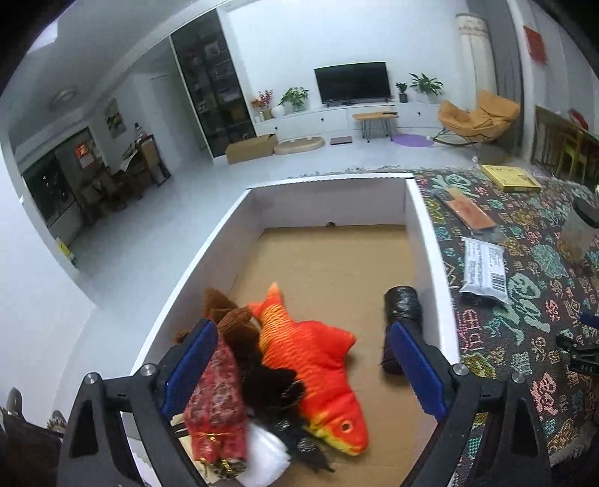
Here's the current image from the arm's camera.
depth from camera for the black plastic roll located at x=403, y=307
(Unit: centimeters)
Around 25.9 cm.
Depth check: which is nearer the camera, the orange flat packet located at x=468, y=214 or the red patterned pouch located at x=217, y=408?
The red patterned pouch.
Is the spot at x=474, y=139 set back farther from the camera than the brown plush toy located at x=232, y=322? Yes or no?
Yes.
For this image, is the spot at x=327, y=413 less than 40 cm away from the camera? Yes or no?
Yes.
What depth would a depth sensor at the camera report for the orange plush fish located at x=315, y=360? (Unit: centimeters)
Around 22.5 cm.
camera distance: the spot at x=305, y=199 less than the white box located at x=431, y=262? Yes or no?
No.
